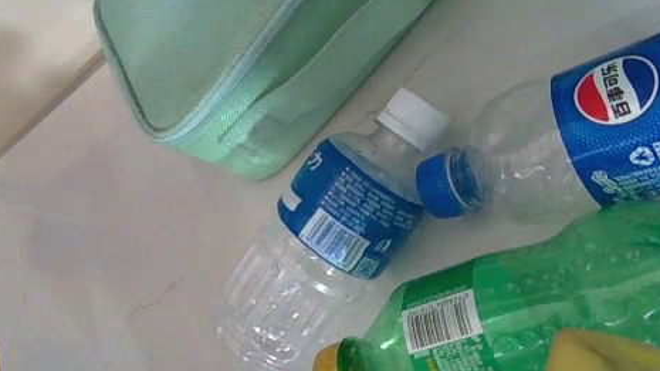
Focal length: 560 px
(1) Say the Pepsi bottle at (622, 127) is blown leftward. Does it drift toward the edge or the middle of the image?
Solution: the middle
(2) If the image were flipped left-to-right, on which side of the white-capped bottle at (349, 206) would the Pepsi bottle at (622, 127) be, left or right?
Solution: left
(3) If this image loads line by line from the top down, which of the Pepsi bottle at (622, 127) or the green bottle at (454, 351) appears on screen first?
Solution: the Pepsi bottle
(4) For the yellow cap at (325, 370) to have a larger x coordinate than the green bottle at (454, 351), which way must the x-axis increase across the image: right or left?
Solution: left
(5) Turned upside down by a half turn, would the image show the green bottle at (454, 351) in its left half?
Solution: yes
